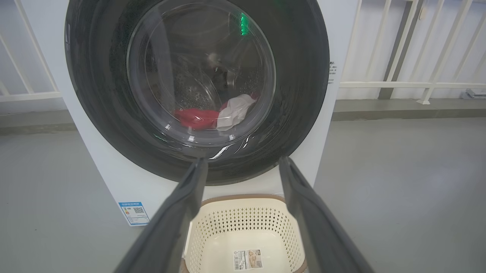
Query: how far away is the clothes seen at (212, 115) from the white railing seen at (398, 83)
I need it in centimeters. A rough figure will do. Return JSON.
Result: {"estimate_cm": 143}
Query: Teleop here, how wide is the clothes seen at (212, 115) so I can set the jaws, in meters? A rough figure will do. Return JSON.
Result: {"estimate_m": 0.06}
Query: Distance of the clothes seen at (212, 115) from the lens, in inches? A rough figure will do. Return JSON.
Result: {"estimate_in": 20}
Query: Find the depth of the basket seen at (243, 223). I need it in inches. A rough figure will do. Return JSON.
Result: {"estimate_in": 23}
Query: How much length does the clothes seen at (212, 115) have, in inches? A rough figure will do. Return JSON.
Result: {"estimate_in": 5}
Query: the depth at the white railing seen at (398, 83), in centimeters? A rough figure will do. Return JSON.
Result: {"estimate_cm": 125}
